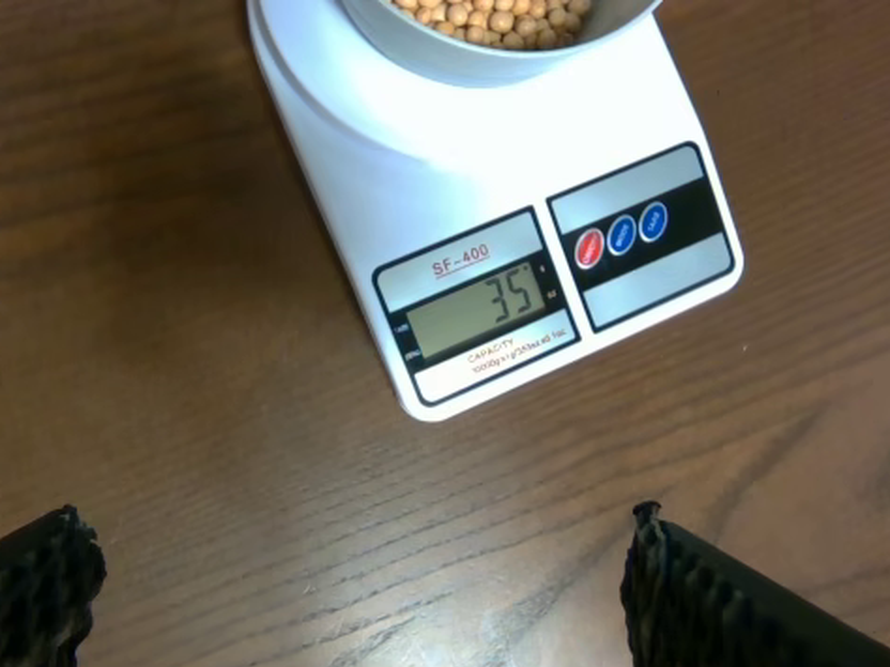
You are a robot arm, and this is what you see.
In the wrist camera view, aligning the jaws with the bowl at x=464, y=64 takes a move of 3 cm right and 7 cm up.
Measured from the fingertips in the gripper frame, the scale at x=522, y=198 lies 6 cm right, 2 cm up and 16 cm forward.
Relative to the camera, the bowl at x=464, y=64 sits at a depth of 17 cm.
